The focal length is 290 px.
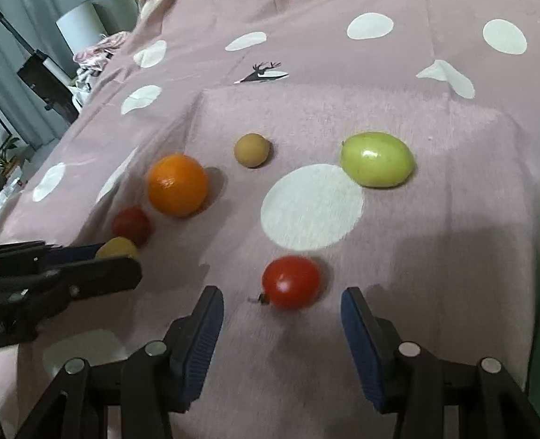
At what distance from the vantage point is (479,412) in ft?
0.149

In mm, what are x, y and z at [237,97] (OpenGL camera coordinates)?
(-31, 113, -249)

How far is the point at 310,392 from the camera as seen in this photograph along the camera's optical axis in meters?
0.120

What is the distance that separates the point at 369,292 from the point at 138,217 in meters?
0.168

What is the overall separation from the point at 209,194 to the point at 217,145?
0.053 m

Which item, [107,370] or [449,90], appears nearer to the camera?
[107,370]

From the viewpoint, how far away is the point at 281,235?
0.181 meters

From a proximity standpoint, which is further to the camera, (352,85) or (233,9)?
(233,9)

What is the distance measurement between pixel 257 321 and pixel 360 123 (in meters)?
0.155

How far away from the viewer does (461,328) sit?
0.100 meters

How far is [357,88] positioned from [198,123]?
14.8 cm

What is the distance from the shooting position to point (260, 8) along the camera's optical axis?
1.324ft

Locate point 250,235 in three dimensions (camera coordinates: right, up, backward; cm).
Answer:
(-1.3, -1.0, -18.8)

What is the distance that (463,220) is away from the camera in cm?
13.1

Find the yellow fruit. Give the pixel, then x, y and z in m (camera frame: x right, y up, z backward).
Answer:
(118,246), at (-0.091, -0.016, -0.155)

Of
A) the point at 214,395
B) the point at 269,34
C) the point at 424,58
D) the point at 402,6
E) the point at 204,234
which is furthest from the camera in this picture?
the point at 269,34

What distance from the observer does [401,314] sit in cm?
12.6

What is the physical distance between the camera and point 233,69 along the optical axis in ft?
1.141
